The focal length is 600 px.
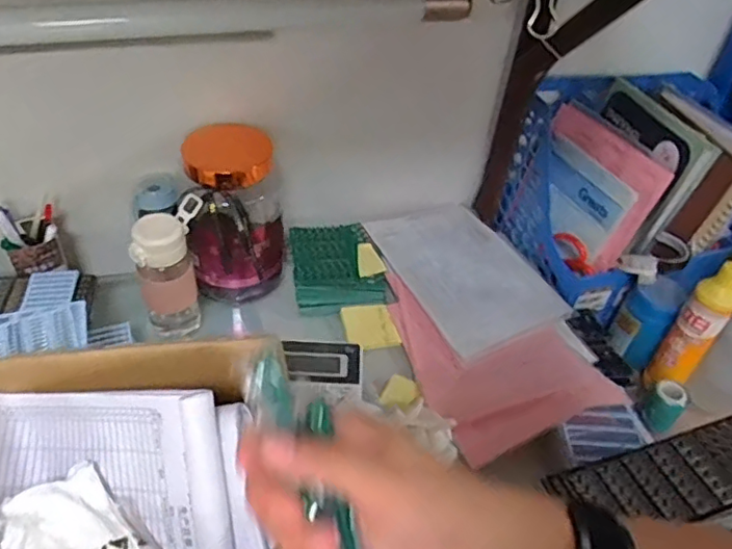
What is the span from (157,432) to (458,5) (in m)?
0.419

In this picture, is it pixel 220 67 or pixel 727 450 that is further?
pixel 220 67

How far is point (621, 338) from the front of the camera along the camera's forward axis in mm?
962

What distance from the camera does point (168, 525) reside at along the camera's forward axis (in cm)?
46.4

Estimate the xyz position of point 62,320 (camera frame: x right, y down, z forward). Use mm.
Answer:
(-336, 51, 650)

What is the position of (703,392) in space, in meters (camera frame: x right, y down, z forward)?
(0.488, 0.171, 0.897)

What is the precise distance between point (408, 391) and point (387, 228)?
31.1 cm

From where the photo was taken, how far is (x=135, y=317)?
0.906 metres

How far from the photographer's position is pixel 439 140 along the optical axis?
101.8 centimetres

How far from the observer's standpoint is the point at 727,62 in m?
1.015

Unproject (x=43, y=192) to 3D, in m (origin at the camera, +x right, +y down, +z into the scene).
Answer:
(-0.473, -0.120, 0.858)

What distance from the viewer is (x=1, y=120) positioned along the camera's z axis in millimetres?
791

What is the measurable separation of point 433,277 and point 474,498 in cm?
68.1

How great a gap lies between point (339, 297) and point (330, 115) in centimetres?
30.1

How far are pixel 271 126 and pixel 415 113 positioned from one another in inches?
9.29

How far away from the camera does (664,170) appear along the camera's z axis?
2.833 feet

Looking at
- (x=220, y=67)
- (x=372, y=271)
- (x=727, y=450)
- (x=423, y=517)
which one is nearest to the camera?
(x=423, y=517)

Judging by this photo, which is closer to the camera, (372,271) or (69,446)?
(69,446)

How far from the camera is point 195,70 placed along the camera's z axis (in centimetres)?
81.3

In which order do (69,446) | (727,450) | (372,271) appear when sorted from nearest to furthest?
1. (69,446)
2. (727,450)
3. (372,271)

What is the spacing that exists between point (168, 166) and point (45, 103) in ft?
0.602

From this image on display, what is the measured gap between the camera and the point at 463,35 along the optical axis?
877 mm

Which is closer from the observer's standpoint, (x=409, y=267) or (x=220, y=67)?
(x=220, y=67)
